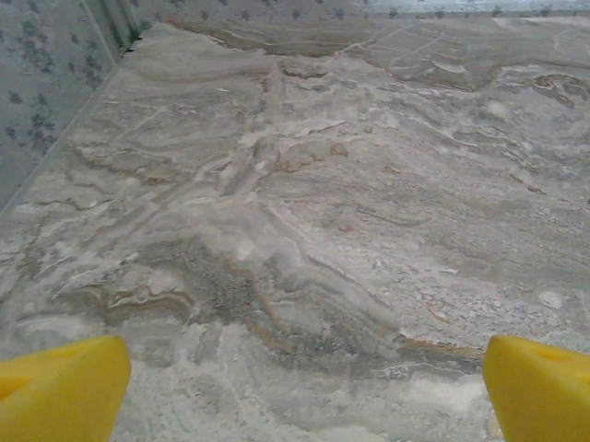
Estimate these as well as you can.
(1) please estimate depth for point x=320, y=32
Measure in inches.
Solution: 15.7 in or so.
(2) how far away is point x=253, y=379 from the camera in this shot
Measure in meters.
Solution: Depth: 0.181 m.
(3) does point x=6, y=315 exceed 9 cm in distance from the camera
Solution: yes
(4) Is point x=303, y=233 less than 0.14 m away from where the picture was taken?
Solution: no
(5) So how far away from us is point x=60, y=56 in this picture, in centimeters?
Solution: 38.6 cm from the camera.
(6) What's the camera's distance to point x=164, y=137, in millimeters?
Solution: About 305 mm.
